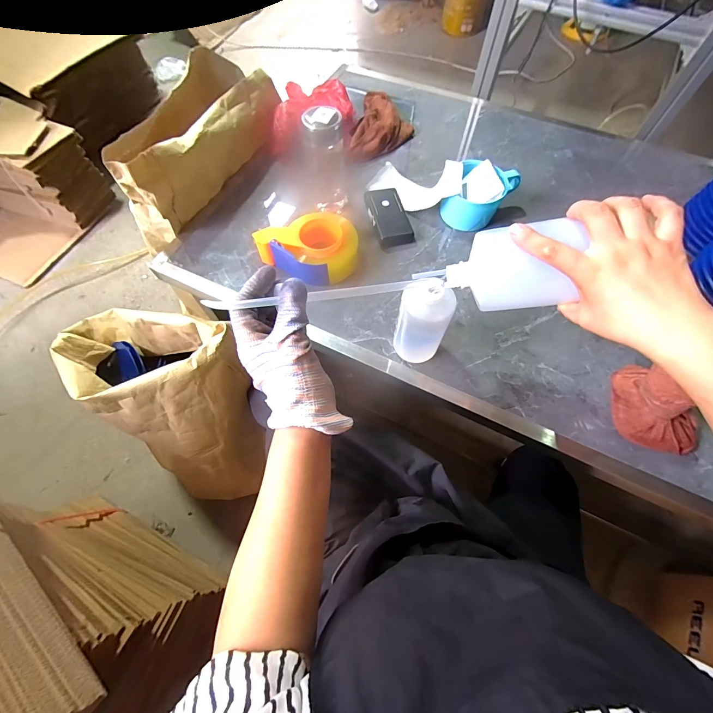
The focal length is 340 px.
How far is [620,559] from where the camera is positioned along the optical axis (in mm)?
777

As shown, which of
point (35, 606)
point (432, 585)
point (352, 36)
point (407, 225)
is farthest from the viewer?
point (352, 36)

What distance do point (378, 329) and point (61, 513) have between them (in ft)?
2.510

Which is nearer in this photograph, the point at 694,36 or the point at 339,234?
the point at 339,234

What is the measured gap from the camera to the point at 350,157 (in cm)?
71.9

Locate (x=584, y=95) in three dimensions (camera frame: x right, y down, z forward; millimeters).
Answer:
(1153, -1322, 1708)

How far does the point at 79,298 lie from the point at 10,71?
0.893 m

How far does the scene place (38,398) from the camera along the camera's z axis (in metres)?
0.992

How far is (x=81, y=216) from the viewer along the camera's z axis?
1.233 metres

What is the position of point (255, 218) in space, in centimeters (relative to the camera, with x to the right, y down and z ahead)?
(-20.6, -28.3, 69.0)

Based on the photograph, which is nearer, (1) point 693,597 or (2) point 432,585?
(2) point 432,585

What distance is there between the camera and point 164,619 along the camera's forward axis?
1.901ft

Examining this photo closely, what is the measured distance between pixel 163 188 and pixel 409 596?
0.685 meters

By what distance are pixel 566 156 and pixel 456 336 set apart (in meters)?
0.561

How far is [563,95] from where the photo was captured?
5.658 ft

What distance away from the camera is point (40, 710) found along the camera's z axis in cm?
37.4

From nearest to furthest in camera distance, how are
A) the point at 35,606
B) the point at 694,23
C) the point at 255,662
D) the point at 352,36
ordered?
the point at 255,662 < the point at 35,606 < the point at 694,23 < the point at 352,36

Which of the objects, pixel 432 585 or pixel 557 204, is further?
pixel 557 204

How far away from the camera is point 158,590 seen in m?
0.606

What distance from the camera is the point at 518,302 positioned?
1.240 ft

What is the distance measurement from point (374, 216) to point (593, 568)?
3.043 feet

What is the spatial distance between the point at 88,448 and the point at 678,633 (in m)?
1.426

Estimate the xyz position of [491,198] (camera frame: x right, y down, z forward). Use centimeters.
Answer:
(25.1, -29.3, 62.5)
